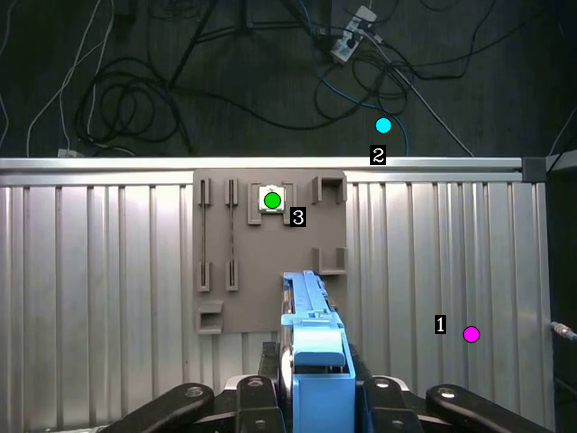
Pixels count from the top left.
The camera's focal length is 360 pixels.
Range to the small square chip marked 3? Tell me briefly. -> The depth is 47.0 centimetres.
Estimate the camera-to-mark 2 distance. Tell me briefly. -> 136.1 centimetres, roughly.
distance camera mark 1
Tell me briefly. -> It's 51.1 centimetres away.
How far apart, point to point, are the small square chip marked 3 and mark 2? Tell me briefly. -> The distance is about 102.6 centimetres.
